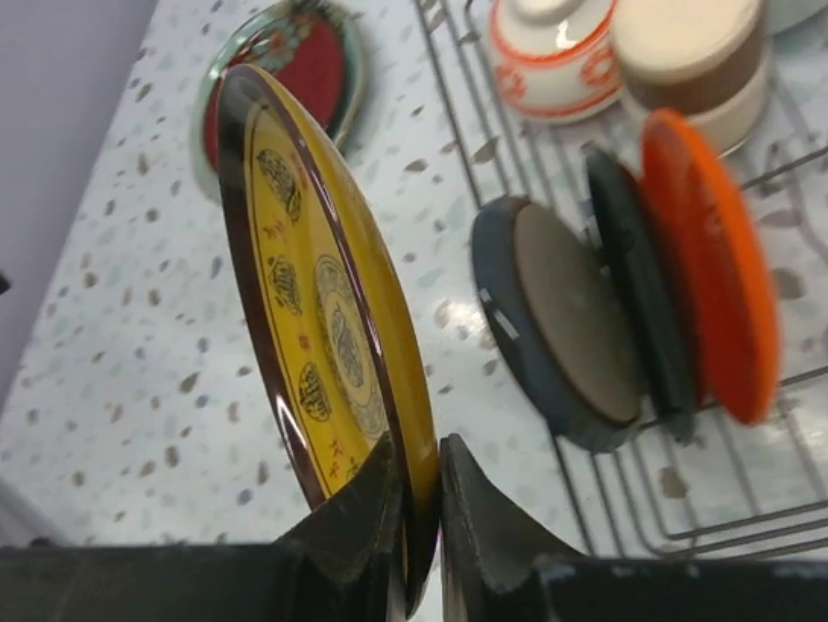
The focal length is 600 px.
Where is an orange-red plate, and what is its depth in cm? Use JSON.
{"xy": [746, 361], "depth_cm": 24.1}
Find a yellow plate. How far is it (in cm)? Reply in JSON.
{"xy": [331, 330], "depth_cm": 19.1}
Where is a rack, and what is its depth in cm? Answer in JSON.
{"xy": [807, 482], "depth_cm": 30.9}
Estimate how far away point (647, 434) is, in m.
0.35
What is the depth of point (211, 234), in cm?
55.7
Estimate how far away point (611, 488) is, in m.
0.35
